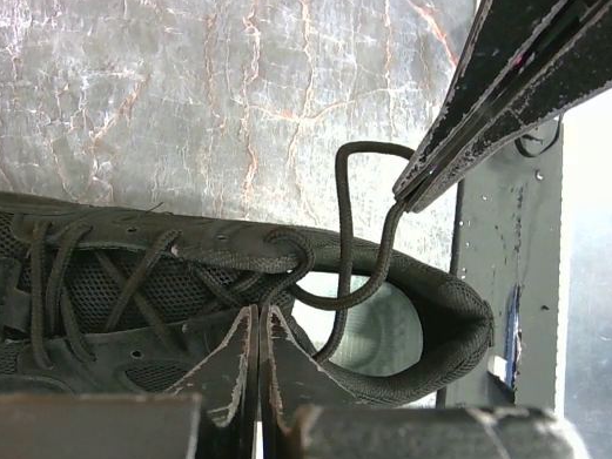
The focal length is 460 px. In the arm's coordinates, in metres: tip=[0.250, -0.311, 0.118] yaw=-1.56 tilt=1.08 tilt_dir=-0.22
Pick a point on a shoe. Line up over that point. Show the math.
Shoe: pixel (17, 294)
Spot straight below the gripper: (185, 323)
Offset right in the image ~ -0.074 m
Offset up in the image ~ 0.008 m
Image right, in the arm's axes = (cos(yaw), sin(yaw)) = (cos(-1.56), sin(-1.56)) = (0.011, -1.000)
Image up, in the arm's axes = (-sin(yaw), cos(yaw)) = (1.000, 0.011)
Move = offset right * image right + offset up * image up = -0.074 * (0.011, -1.000) + 0.008 * (1.000, 0.011) = (0.007, 0.074) m
Goal = tip + move = (0.250, -0.311) + (0.007, 0.074) = (0.257, -0.237) m
Length of the move = sqrt(0.007**2 + 0.074**2) = 0.074 m
Lined up already (within 0.02 m)? 0.074 >= 0.02, so no
